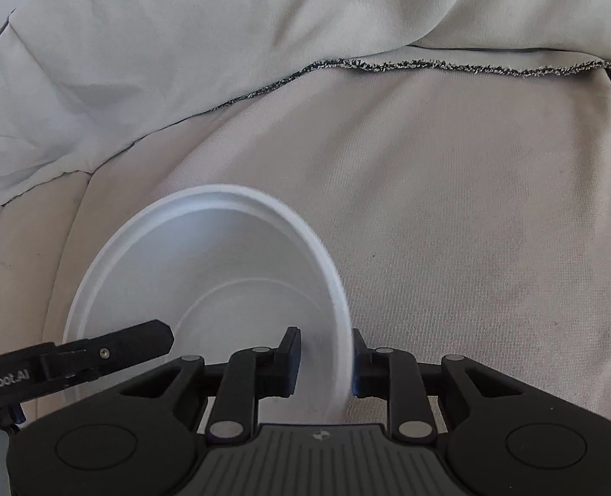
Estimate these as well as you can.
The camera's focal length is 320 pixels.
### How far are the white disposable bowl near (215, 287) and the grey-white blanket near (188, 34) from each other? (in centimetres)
27.4 cm

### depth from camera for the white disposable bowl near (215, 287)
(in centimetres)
16.1 cm

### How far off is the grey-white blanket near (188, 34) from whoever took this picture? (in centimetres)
26.4 cm

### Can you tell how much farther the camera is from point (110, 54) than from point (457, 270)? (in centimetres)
11.3 cm

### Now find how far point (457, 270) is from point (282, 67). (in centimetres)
24.1 cm

